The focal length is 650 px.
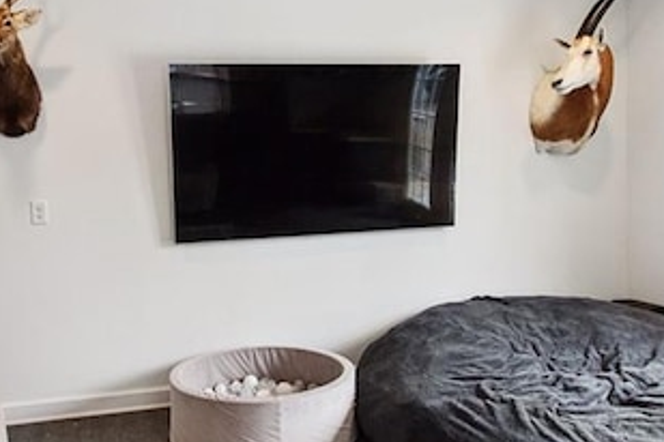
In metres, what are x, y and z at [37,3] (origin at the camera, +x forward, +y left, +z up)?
(3.13, 1.46, 1.07)

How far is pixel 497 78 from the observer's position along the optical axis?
160 inches

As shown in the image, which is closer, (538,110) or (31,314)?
(31,314)

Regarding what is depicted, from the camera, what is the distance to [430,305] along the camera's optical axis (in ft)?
12.9

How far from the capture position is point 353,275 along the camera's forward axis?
148 inches

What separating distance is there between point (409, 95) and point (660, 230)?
1.80 meters

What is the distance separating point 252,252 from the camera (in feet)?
11.6

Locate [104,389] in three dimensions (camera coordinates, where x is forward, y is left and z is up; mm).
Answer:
(3301, 1204, -890)

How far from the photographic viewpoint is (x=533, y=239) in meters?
4.19

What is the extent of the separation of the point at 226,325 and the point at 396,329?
36.2 inches

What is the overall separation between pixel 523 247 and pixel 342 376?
174 centimetres

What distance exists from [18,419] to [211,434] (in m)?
1.20

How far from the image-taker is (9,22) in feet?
9.15

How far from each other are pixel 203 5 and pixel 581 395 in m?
2.59

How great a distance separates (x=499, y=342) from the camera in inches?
134

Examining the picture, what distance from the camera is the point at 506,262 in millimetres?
4126

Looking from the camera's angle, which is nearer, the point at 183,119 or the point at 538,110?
the point at 183,119

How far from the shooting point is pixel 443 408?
2.60m

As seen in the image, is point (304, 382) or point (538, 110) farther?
point (538, 110)

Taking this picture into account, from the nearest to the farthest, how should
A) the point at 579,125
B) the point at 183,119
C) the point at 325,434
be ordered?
the point at 325,434
the point at 183,119
the point at 579,125

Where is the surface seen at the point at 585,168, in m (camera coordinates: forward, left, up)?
(4.30, -1.57, 0.32)

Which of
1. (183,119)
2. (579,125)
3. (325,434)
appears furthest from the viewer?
(579,125)

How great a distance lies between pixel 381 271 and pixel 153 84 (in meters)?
1.64
